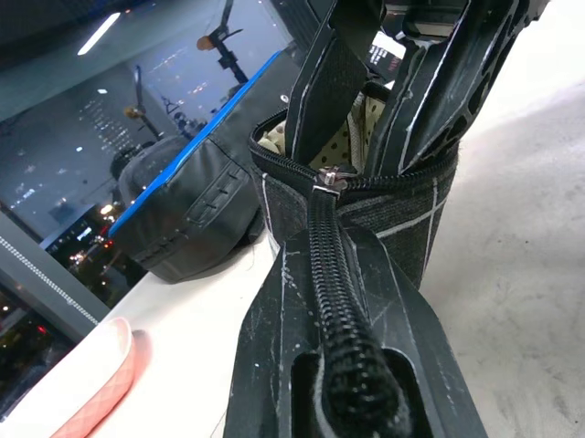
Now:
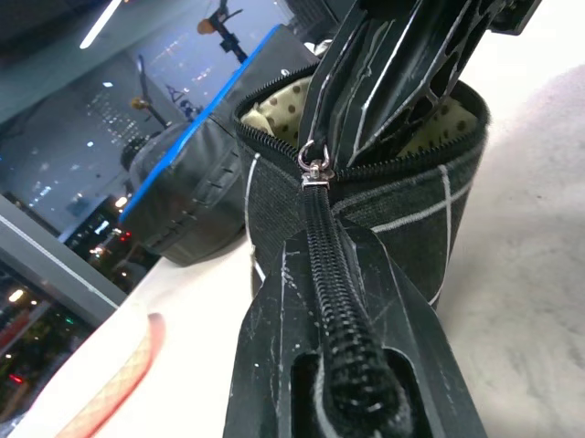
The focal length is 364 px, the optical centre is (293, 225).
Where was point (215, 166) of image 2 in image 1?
[210, 186]
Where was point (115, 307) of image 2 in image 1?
[94, 320]
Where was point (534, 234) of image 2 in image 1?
[521, 280]
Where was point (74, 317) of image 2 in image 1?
[50, 327]
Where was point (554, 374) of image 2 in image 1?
[539, 421]
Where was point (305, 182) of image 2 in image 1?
moved
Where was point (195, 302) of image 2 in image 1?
[181, 321]
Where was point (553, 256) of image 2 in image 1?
[539, 303]
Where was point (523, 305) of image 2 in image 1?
[510, 349]
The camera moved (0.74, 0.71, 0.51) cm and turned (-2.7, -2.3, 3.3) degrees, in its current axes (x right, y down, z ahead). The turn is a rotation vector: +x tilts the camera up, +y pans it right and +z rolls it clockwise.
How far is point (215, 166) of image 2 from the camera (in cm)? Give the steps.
Same point in image 1: (210, 186)
Lens distortion: small
Without the rotation = (210, 186) rotated by (2.7, 2.3, -3.3) degrees = (222, 173)
Shift in x = 222 - 215 = 7 px, too small to triangulate
Depth ≈ 37.7 cm
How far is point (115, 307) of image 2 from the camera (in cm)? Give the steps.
Same point in image 1: (94, 320)
Lens distortion: small
Without the rotation = (94, 320) rotated by (2.7, 2.3, -3.3) degrees = (120, 311)
Shift in x = 120 - 115 = 5 px, too small to triangulate
Depth ≈ 78.8 cm
